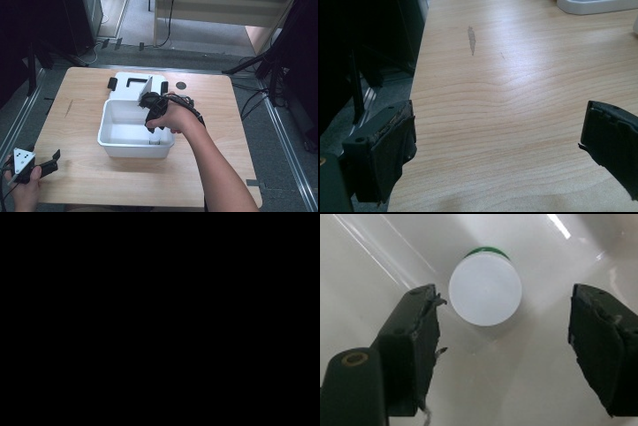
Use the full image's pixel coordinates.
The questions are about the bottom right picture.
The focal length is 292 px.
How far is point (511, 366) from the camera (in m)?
0.188
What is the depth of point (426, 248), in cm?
20.8
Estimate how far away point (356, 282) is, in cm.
18.4
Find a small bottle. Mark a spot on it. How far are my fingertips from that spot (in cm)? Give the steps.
Where the fingertips would meet: pixel (504, 308), depth: about 11.2 cm
Small bottle: pixel (486, 289), depth: about 15.5 cm
Forward = object depth - fingertip depth = 15.5 - 11.2 = 4.3 cm
Right of the fingertips: about -0.6 cm
Down from the fingertips: about -0.7 cm
Distance = sqrt(forward^2 + right^2 + down^2) = sqrt(4.3^2 + (-0.6)^2 + (-0.7)^2) = 4.4 cm
